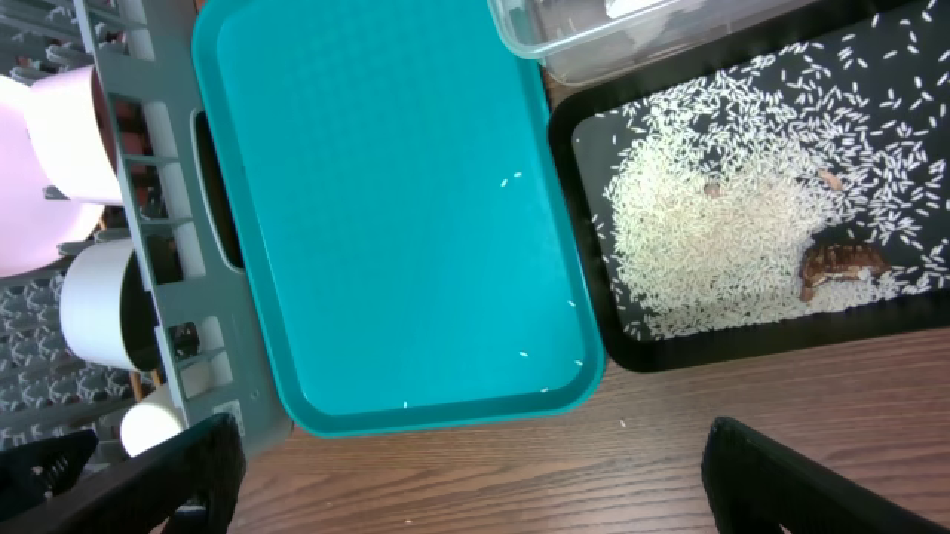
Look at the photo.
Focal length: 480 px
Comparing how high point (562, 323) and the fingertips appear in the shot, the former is higher.
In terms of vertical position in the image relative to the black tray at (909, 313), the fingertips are further down.
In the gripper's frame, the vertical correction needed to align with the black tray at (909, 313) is 70 mm down.
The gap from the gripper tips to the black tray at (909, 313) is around 315 mm.
